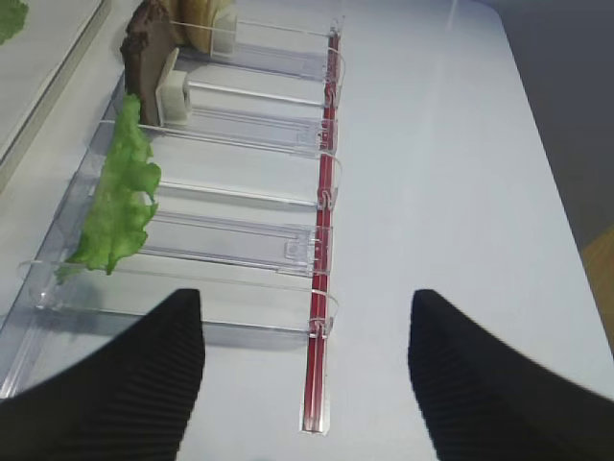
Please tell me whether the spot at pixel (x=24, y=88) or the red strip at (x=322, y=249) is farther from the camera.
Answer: spot at pixel (x=24, y=88)
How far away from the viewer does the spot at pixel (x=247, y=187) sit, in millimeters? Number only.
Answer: 364
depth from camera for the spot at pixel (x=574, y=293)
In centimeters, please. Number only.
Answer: 34.6
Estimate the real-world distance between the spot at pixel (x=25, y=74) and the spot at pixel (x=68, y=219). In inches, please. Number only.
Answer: 6.4
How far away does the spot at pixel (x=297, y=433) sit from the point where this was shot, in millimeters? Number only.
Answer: 264
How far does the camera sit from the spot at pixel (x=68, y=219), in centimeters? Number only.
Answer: 32.6
